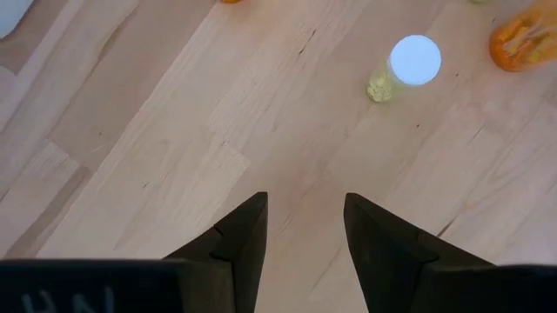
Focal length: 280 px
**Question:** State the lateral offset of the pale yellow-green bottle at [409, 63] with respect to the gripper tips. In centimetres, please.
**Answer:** right 5.8 centimetres

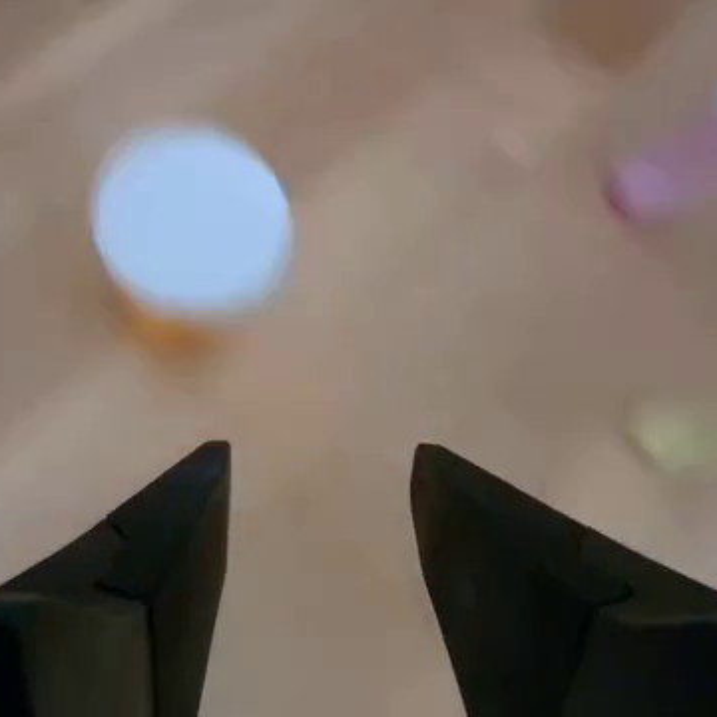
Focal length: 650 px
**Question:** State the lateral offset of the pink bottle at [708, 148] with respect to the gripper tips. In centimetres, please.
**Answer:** right 13.6 centimetres

